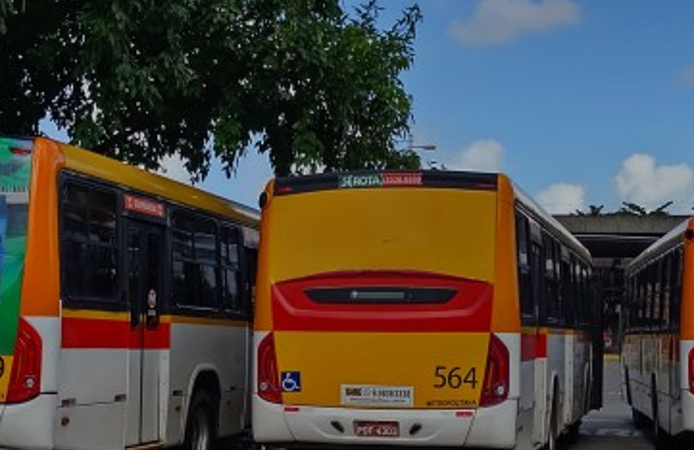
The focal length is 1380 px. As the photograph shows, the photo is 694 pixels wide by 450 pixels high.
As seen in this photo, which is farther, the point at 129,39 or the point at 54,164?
the point at 129,39

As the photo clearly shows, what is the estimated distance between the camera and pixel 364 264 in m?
13.5

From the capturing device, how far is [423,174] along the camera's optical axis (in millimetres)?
13460

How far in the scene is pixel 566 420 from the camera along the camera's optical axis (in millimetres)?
18150

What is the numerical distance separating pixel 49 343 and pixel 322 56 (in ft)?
27.9

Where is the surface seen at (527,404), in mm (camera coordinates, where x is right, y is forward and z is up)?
(1826, 13935, -1816)

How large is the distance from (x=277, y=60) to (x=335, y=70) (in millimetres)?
932

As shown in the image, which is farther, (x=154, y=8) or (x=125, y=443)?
(x=154, y=8)

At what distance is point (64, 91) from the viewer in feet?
65.9

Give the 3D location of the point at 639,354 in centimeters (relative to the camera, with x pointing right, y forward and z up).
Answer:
(486, 2298, -216)

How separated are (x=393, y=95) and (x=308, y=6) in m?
1.78

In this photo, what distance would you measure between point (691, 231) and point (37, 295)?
28.9ft

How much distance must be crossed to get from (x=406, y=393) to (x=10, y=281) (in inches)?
152

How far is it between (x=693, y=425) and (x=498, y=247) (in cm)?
477

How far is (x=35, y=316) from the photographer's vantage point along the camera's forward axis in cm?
1187

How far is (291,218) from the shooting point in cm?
1382

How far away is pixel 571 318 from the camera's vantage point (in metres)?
19.2

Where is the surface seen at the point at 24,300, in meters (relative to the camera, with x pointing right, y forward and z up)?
(-2.78, 11.85, -0.65)

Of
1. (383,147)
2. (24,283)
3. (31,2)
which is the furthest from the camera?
(383,147)

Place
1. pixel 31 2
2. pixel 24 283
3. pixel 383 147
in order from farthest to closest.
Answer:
pixel 383 147
pixel 31 2
pixel 24 283

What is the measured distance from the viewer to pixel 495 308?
1315 cm

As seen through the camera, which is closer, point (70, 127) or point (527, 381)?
point (527, 381)

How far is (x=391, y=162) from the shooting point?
21.9 meters
